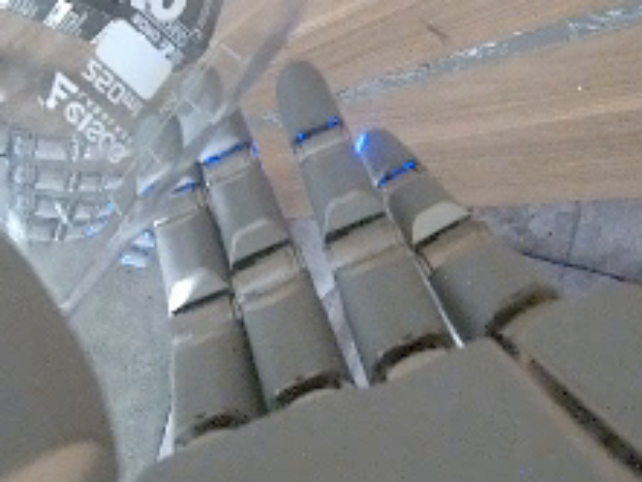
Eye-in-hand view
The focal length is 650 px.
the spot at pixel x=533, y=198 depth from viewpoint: 61.3 centimetres
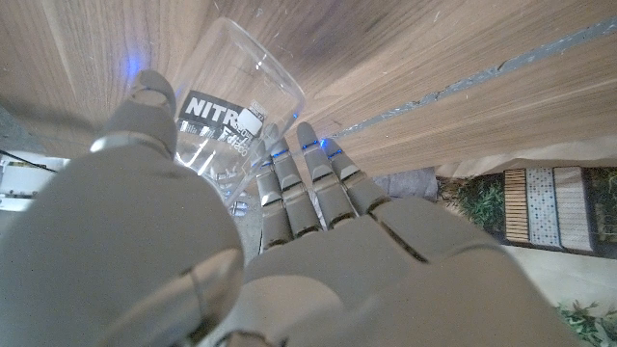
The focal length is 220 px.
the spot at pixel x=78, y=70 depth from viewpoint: 27.0 centimetres
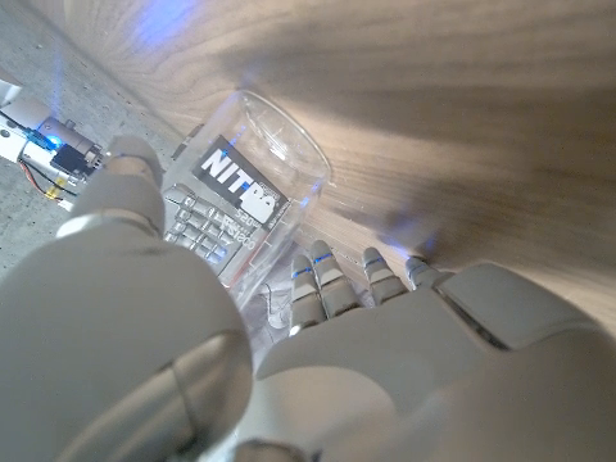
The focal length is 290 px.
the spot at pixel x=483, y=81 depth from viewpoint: 5.7 centimetres
